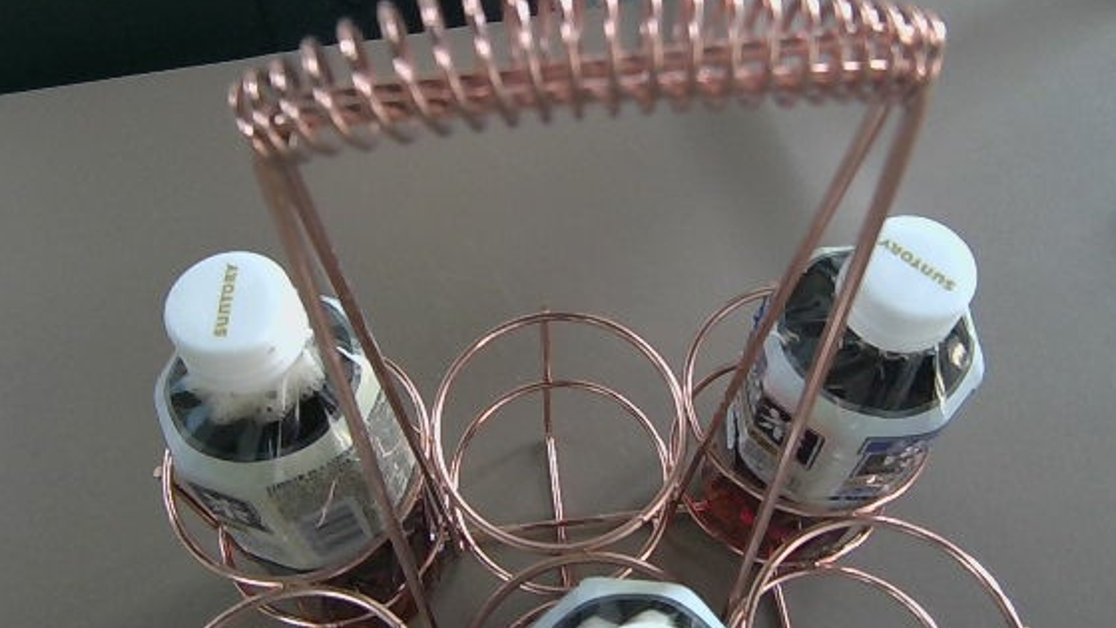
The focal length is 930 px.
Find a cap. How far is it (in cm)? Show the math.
Location: (238, 327)
Edges: (205, 259), (268, 386)
Span in the image = sqrt((268 - 205)**2 + (386 - 259)**2) = 142 px
True span ~ 3.4 cm
Distance = focal length * true span / span in the image = 930 * 3.4 / 142 = 22.3 cm
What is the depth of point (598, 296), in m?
0.474
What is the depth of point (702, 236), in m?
0.494
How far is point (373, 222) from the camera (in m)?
0.498
